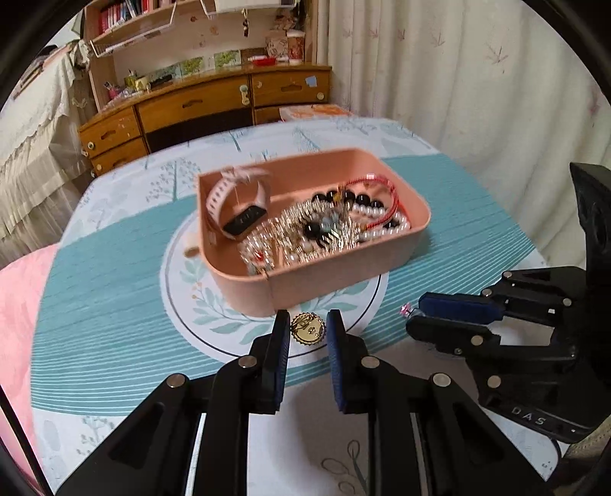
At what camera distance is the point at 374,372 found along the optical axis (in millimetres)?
72

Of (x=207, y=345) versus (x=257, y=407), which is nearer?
(x=257, y=407)

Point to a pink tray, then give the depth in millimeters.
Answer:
(343,274), 160 millimeters

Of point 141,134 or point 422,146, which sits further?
point 141,134

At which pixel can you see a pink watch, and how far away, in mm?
(232, 206), 232 mm

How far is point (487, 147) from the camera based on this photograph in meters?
0.322

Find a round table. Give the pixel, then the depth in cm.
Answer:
(115, 267), 18.7 cm

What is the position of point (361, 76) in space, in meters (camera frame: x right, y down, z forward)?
(0.214, -0.689, 0.667)

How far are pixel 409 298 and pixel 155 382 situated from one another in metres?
0.204

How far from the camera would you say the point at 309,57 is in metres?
0.871

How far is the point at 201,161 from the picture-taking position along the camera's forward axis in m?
0.306

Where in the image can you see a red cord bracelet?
(385, 195)

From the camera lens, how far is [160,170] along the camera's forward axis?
299 mm

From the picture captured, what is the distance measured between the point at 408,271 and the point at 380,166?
10.8 centimetres

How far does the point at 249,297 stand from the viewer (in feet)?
0.458

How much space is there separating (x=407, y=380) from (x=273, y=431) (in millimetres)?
94

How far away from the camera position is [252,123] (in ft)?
2.913

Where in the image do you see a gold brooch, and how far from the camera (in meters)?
(307, 331), 0.125 meters

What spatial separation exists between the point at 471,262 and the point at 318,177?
18.6 centimetres

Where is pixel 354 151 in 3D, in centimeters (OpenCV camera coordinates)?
(5.4, -11.5, 23.0)

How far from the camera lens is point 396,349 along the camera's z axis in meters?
0.147
